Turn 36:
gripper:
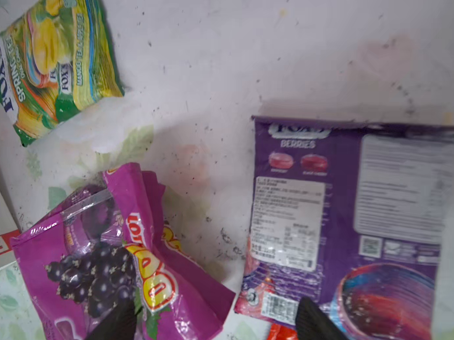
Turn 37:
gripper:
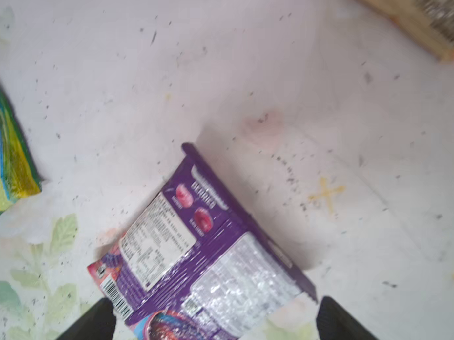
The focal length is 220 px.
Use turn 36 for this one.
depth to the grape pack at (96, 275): 15.3 centimeters
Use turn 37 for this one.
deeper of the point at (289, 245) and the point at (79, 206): The point at (79, 206)
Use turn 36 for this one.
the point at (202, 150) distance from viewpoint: 20.6 centimeters
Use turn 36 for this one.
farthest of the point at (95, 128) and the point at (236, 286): The point at (95, 128)
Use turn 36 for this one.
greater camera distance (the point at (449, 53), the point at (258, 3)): The point at (258, 3)
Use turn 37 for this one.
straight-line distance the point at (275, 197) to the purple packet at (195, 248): 7.3 centimeters
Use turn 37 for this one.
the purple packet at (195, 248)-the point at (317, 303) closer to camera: The point at (317, 303)
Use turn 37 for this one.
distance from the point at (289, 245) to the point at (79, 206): 20.5 centimeters
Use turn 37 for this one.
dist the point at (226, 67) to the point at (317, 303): 16.4 centimeters
